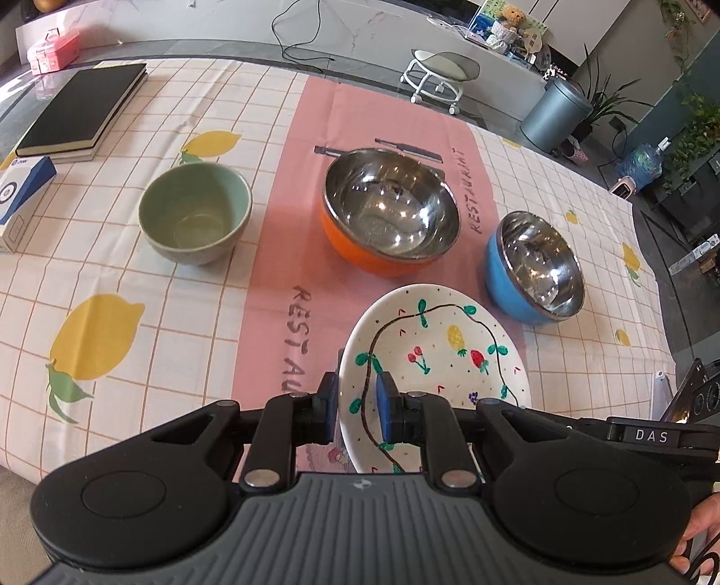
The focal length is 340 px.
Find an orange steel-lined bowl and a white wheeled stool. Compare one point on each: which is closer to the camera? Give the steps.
Orange steel-lined bowl: at (390, 212), depth ≈ 31.3 cm
White wheeled stool: at (439, 77), depth ≈ 116.1 cm
Compare the depths: 31.3 < 116.1
Answer: orange steel-lined bowl
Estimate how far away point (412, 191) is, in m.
0.32
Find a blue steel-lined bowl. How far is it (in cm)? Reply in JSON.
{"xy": [533, 266], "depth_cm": 34.5}
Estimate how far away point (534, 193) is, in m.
0.49
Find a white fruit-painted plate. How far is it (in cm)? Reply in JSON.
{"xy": [432, 360], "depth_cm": 19.1}
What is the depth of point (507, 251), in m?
0.33
